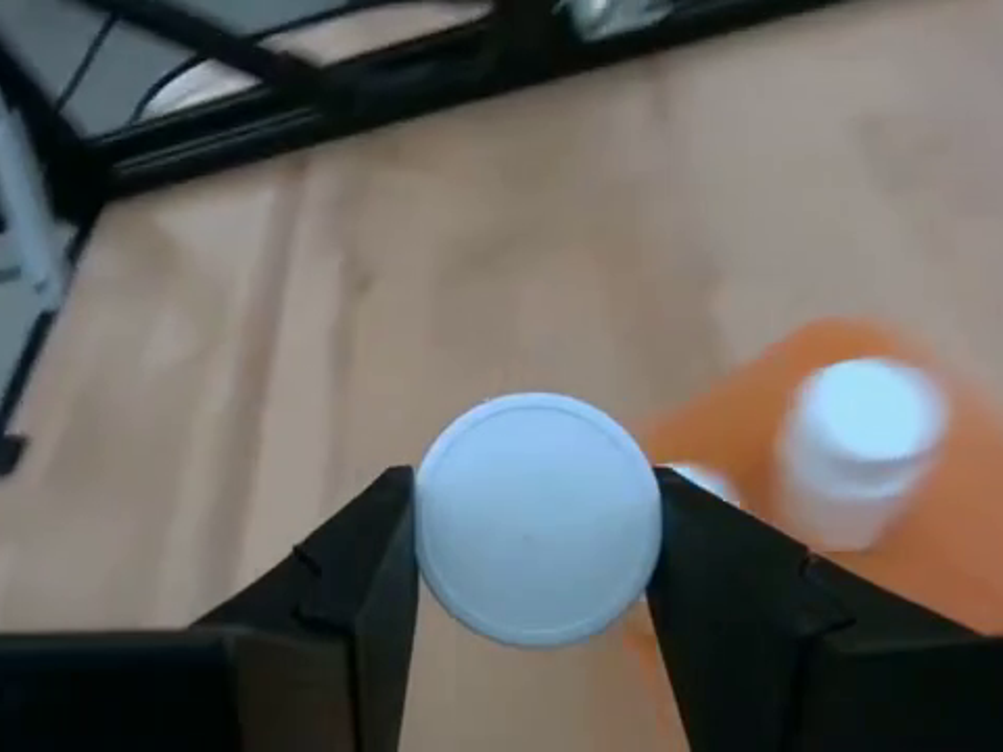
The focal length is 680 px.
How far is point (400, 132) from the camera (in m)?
0.477
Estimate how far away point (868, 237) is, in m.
0.318
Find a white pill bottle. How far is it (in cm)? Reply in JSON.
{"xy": [866, 420], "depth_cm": 19.8}
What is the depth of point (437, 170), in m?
0.441
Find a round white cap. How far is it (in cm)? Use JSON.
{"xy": [535, 494], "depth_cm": 9.3}
